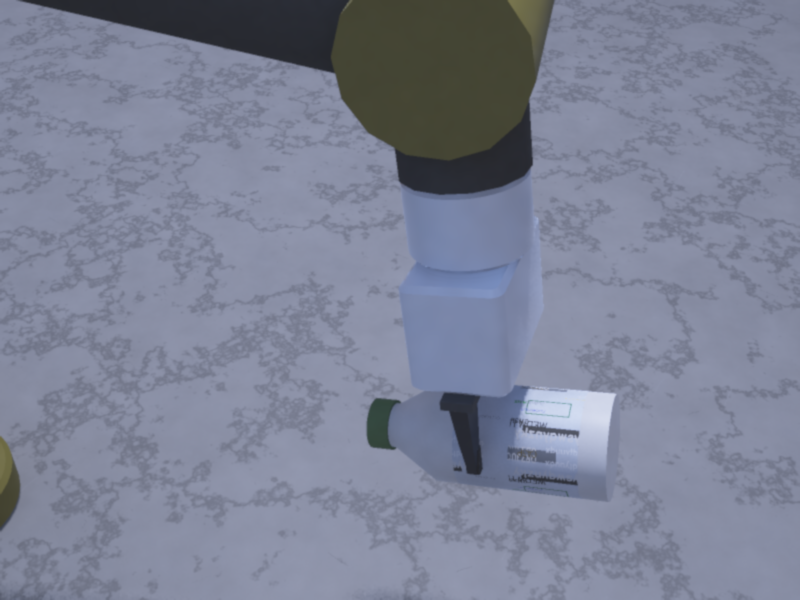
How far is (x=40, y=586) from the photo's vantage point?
662mm

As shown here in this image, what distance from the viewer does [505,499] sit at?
73.6 centimetres

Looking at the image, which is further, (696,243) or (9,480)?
(696,243)

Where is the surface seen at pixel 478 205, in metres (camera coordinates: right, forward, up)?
(0.037, 0.434, 0.044)

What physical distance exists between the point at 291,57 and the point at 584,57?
3.393 feet

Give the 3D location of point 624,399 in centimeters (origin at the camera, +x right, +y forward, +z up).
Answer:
(20.0, 82.7, -8.9)

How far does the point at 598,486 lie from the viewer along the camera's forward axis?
492mm

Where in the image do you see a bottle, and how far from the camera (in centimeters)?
(512,440), 50.2 centimeters

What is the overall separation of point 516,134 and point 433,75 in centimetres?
5.7

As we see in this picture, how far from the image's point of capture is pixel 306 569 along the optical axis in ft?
2.23

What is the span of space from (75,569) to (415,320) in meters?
0.38

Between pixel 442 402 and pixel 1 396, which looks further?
pixel 1 396

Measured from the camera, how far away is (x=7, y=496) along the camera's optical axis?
27.41 inches

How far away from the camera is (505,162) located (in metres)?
0.43

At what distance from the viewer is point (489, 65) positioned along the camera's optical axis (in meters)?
0.38

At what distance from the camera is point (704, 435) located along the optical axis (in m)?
0.80

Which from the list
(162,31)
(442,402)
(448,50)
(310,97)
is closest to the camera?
(448,50)

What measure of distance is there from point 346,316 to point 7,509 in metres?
0.35
